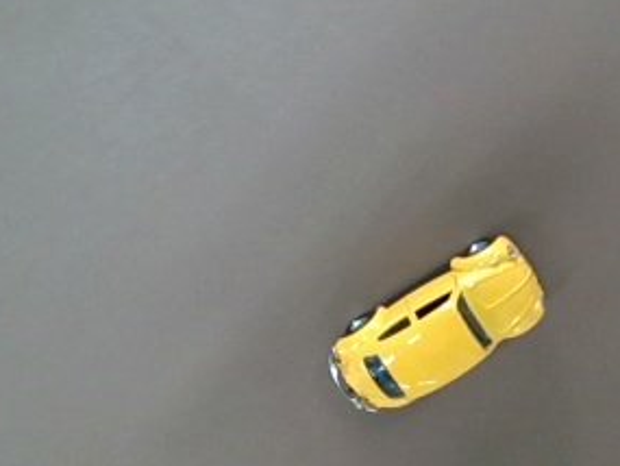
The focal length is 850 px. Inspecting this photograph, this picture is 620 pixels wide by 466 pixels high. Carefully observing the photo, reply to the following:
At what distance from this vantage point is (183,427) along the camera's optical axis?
0.44 meters

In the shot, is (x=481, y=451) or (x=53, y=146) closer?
(x=53, y=146)

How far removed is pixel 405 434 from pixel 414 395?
47 mm

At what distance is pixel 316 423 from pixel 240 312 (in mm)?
71

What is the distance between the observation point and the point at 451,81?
15.87 inches

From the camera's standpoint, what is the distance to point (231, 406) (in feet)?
1.44

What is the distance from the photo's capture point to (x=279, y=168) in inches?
16.23

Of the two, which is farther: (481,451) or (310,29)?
(481,451)

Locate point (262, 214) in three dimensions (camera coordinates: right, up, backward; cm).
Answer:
(-2.2, 0.9, -41.7)

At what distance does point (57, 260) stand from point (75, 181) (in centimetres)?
3.9

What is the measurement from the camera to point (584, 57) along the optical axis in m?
0.40

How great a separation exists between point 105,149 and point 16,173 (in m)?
0.04

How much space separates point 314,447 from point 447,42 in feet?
0.71

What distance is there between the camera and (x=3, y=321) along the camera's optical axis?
428mm

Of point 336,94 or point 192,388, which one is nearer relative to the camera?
point 336,94

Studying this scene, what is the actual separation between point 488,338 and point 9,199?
23.6 cm

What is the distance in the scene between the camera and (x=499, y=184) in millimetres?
414

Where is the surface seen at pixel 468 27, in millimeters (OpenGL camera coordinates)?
(76, 98, -398)

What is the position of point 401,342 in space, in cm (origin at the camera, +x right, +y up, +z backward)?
(4.4, -5.2, -39.6)

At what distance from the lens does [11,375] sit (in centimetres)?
43.4

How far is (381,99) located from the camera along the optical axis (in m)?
0.41
